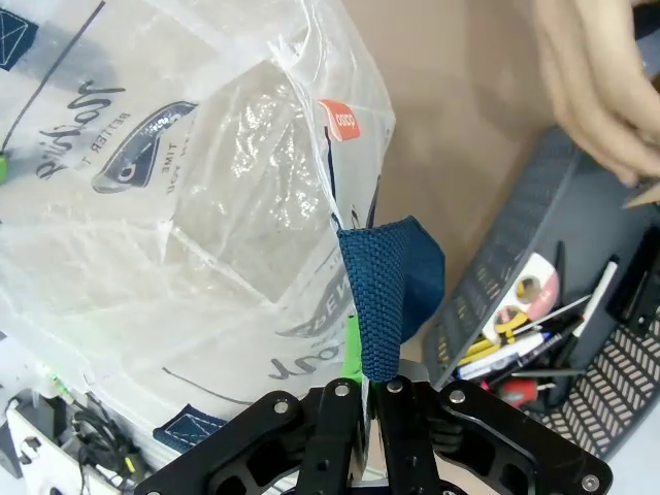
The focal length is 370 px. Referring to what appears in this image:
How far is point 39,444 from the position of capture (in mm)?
713

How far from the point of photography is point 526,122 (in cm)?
31.8

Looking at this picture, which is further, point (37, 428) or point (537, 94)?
point (37, 428)

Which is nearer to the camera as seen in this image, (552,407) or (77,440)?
(552,407)

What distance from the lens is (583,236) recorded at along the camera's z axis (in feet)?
1.09

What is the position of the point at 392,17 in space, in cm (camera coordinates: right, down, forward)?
(6.1, -23.6, 31.5)

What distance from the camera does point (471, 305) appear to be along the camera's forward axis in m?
0.29

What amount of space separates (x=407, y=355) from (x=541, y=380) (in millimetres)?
169

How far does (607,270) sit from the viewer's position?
330 mm

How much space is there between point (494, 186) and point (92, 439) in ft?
3.24

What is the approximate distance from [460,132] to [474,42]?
96 mm

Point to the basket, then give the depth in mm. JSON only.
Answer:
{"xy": [516, 232], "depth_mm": 272}

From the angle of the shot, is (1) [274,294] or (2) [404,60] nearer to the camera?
(2) [404,60]

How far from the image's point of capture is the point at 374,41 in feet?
1.06

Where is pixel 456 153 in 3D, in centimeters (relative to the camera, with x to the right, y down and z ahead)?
(12.1, -9.8, 33.7)

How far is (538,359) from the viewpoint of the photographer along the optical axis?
1.189 feet

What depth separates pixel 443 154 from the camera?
33.9 cm

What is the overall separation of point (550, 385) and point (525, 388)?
1.53 inches
